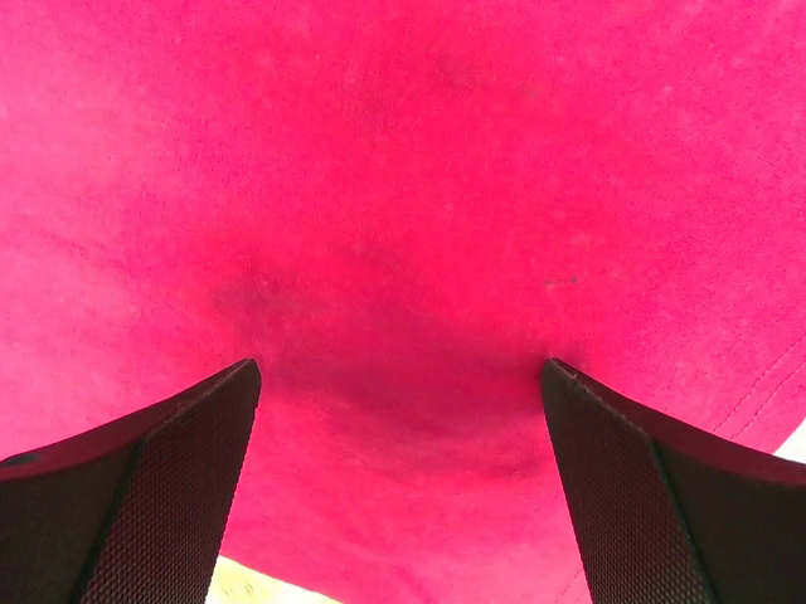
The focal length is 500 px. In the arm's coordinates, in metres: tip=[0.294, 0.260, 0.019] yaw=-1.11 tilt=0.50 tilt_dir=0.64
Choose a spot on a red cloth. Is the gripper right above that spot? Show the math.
Red cloth: at (396, 200)
Spot straight below the gripper: (400, 361)
Error right in the picture ≈ -0.001 m
Error up in the picture ≈ 0.051 m
Picture right, in the arm's axes = (cos(yaw), sin(yaw)) = (cos(-1.11), sin(-1.11)) = (0.445, -0.896)
Picture up, in the arm's axes = (-sin(yaw), cos(yaw)) = (0.896, 0.445)
Move = error right × picture right + error up × picture up = -0.001 × (0.445, -0.896) + 0.051 × (0.896, 0.445) = (0.045, 0.024) m
New position = tip + move = (0.294, 0.260) + (0.045, 0.024) = (0.339, 0.284) m
Distance to move = √(0.045² + 0.024²) = 0.051 m
Lined up (within 0.02 m)? 0.051 ≥ 0.02, so no
